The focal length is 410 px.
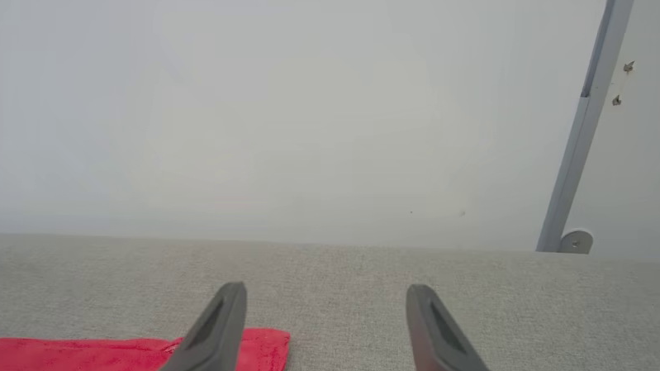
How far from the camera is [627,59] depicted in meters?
0.47

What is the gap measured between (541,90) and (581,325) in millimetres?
273

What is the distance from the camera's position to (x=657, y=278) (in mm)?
348

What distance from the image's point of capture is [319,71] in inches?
18.54

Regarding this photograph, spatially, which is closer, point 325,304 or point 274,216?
point 325,304

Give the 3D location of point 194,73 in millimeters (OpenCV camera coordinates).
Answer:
(-158, -129, 484)

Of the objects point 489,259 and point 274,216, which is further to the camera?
point 274,216

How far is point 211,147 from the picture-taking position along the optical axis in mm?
524

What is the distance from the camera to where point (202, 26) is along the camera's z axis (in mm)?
459

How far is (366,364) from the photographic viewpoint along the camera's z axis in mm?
250

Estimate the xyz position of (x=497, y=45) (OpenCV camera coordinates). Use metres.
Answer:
(0.175, -0.145, 0.444)

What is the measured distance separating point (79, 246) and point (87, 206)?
0.700ft

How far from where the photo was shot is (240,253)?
369 mm

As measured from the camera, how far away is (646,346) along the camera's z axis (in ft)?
0.88

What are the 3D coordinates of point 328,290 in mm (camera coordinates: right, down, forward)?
(-2, 83, 315)

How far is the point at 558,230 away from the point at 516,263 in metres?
0.24

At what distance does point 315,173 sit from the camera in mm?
528

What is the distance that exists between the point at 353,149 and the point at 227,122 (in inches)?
6.24

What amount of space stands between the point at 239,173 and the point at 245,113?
0.08 metres

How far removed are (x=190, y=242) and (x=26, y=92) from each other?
325 millimetres

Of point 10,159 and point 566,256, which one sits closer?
point 566,256
